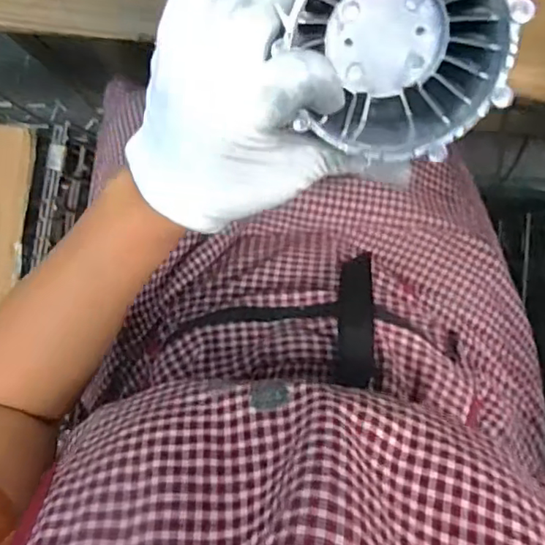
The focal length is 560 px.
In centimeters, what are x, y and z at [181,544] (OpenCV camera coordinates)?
(-3.9, 10.9, 22.4)

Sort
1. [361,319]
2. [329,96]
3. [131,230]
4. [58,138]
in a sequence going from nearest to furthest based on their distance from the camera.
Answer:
[329,96]
[131,230]
[361,319]
[58,138]

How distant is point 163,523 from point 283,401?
0.262 ft

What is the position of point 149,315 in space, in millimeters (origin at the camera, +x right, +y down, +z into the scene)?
(-110, 37, 477)

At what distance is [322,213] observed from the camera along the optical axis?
547mm

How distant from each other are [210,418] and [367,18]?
214mm

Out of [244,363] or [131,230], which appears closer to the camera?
[131,230]

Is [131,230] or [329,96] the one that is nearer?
[329,96]

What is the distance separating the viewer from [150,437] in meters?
0.264

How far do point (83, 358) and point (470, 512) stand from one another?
8.80 inches

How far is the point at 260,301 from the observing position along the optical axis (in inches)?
17.08

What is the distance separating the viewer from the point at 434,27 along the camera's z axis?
0.946ft

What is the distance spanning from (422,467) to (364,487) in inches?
1.60

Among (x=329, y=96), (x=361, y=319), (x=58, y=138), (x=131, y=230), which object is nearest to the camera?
(x=329, y=96)

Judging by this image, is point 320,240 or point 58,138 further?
point 58,138

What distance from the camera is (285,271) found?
474 mm

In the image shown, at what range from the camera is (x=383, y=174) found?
0.285m

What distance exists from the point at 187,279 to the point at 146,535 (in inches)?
10.86

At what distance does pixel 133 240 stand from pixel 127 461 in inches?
4.89

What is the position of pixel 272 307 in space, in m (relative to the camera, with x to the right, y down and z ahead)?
(-0.004, 0.027, 0.434)

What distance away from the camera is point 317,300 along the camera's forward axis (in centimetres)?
43.4

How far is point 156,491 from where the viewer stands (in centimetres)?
23.9

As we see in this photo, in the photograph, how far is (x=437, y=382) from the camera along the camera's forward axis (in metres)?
0.392
